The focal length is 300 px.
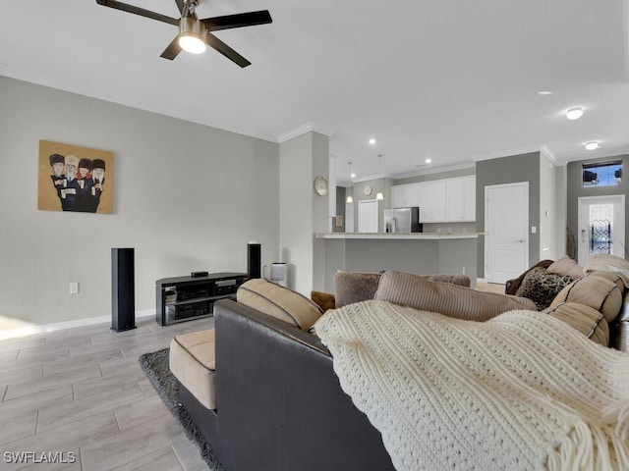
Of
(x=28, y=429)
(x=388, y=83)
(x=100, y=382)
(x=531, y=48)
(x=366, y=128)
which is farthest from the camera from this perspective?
(x=366, y=128)

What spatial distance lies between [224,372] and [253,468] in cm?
34

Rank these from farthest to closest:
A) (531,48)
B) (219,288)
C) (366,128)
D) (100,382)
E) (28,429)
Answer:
(366,128) → (219,288) → (531,48) → (100,382) → (28,429)

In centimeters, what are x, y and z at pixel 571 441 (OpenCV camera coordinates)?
(36, 29, 42)

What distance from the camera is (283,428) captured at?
89cm

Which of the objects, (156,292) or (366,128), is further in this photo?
(366,128)

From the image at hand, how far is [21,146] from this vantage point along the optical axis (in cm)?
301

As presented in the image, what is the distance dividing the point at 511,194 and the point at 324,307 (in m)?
5.54

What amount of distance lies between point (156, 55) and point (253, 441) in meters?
3.16

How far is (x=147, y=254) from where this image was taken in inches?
147

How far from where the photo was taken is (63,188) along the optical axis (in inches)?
126

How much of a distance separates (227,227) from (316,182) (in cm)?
149

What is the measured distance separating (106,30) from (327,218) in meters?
3.33

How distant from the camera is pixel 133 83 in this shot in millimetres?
3240

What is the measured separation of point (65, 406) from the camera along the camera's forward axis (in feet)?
5.89

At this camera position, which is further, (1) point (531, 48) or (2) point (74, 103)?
(2) point (74, 103)

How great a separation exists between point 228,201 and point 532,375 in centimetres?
432

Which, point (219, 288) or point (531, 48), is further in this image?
point (219, 288)

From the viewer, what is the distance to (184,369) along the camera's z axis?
1504 mm

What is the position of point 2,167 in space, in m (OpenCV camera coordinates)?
(-3.02, -0.66, 2.92)

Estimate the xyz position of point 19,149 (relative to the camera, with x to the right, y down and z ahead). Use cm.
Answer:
(-294, -85, 300)

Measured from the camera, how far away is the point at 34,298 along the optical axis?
121 inches

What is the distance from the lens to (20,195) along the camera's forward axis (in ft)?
9.84
